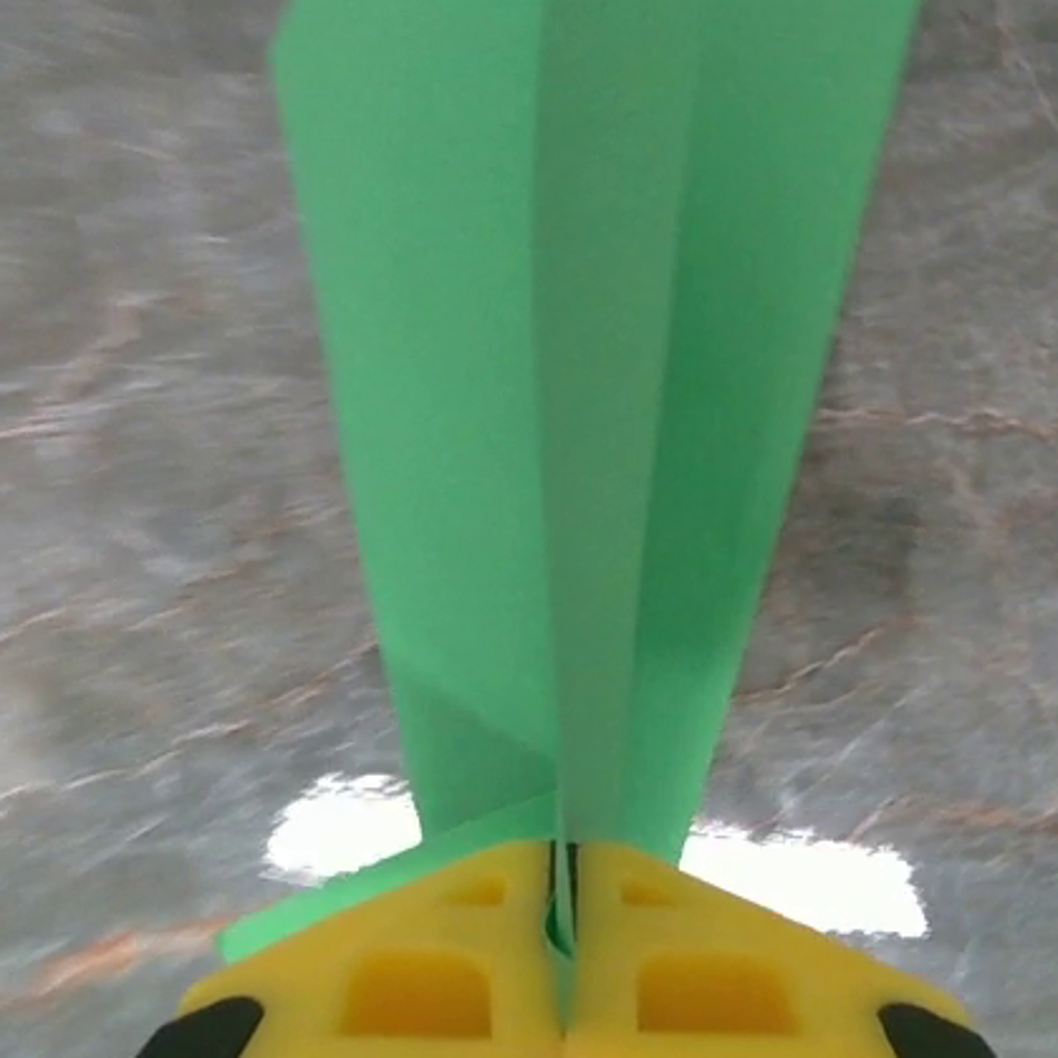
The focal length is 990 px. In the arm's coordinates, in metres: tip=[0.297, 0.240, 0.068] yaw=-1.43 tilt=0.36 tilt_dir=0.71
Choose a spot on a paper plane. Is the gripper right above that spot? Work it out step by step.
Paper plane: at (587, 301)
Where the gripper would land: (641, 717)
Offset right in the picture ≈ -0.007 m
Offset up in the picture ≈ 0.058 m
Picture right, in the arm's axes = (cos(yaw), sin(yaw)) = (cos(-1.43), sin(-1.43)) = (0.140, -0.990)
Picture up, in the arm's axes = (-sin(yaw), cos(yaw)) = (0.990, 0.140)
Move = offset right * picture right + offset up * picture up = -0.007 * (0.140, -0.990) + 0.058 * (0.990, 0.140) = (0.056, 0.015) m
Target = tip + move = (0.297, 0.240) + (0.056, 0.015) = (0.353, 0.255) m
Distance to move = sqrt(0.056^2 + 0.015^2) = 0.058 m
Lined up (within 0.02 m)? 0.058 >= 0.02, so no
